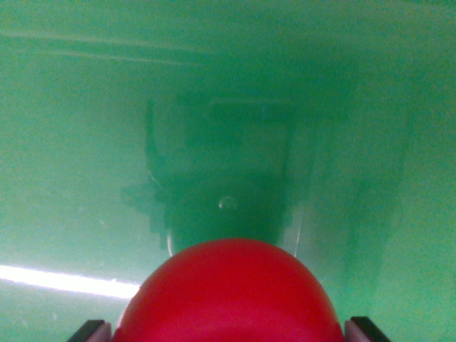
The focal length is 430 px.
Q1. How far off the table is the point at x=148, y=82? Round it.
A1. 0in

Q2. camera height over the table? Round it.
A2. 8in

